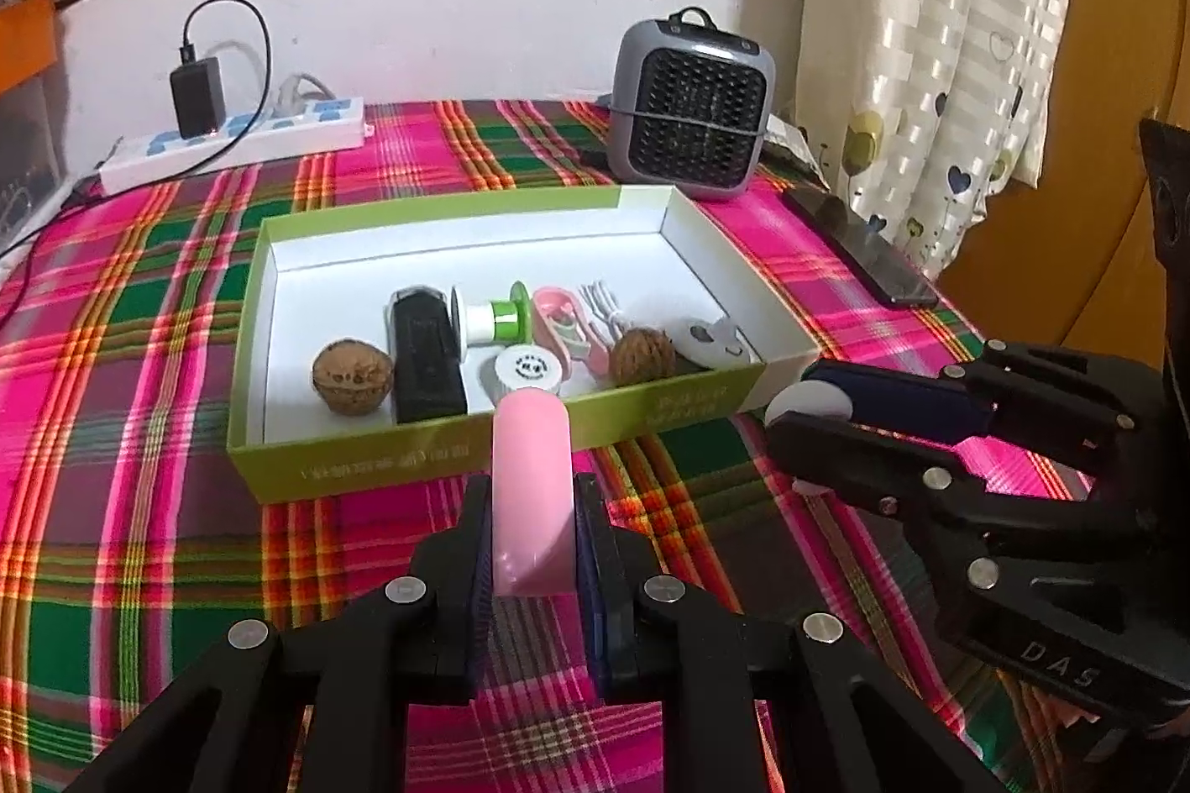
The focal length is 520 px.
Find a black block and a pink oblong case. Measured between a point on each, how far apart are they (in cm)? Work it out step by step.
Black block: at (427, 359), depth ≈ 19.9 cm
Pink oblong case: at (531, 485), depth ≈ 10.7 cm
Offset in the image plane ≈ 4.8 cm
Depth offset = 19.9 - 10.7 = 9.2 cm
Distance = √(offset in the image plane² + depth offset²) = √(4.8² + 9.2²) = 10.4 cm
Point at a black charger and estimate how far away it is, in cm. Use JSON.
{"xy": [196, 97], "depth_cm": 33.3}
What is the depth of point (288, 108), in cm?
38.4
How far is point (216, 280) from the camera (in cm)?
25.5
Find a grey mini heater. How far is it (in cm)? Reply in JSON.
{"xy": [690, 111], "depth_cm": 32.5}
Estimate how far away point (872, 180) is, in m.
0.431
